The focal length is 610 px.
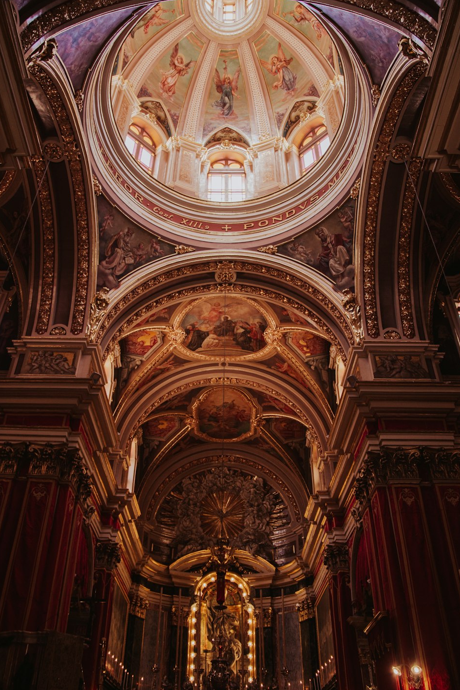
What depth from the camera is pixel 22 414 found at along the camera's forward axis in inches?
454

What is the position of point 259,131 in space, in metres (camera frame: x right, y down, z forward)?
(0.84, -6.08, 17.38)

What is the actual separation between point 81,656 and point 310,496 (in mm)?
11267

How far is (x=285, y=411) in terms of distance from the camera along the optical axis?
1864 centimetres

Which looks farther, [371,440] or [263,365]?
[263,365]

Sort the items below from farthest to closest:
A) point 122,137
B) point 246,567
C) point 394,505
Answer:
point 246,567 → point 122,137 → point 394,505

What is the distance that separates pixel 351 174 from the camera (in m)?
13.5

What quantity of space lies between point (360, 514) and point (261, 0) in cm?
1414

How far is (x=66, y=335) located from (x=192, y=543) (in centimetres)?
1048

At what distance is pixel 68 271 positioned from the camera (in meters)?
13.3

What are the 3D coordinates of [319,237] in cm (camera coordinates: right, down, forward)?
(208, -251, 1420)

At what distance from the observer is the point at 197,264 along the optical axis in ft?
47.3

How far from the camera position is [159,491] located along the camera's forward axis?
68.6 feet

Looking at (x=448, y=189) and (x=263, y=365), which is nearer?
(x=448, y=189)

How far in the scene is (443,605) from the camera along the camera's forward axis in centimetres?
949

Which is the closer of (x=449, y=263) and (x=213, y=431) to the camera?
(x=449, y=263)

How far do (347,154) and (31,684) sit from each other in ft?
38.6

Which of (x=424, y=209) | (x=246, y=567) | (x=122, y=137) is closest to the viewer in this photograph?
(x=424, y=209)

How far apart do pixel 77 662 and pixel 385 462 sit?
6.06 metres

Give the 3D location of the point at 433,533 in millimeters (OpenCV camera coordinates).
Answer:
(3411, 3166, 10200)

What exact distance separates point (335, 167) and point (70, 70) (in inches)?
244

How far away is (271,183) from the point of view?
634 inches

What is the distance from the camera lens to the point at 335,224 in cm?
1395
